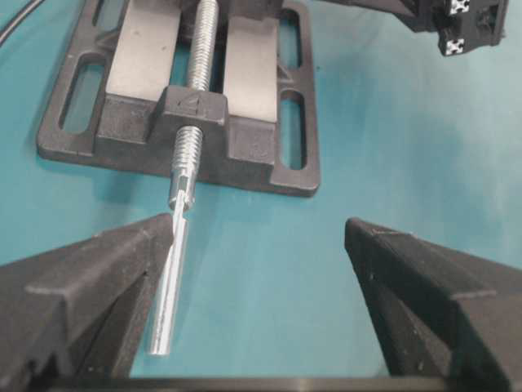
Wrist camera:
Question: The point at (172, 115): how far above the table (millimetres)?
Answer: 48mm.

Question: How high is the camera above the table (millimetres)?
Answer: 239mm.

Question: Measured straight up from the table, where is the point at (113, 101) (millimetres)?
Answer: 27mm.

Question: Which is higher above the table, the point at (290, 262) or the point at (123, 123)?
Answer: The point at (123, 123).

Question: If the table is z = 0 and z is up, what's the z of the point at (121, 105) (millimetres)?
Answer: 27mm.

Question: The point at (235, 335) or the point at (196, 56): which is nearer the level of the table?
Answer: The point at (235, 335).

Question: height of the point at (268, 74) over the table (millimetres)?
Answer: 26mm.

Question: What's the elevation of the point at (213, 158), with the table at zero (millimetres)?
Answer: 23mm.

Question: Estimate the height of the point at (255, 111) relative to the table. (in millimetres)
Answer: 27mm.

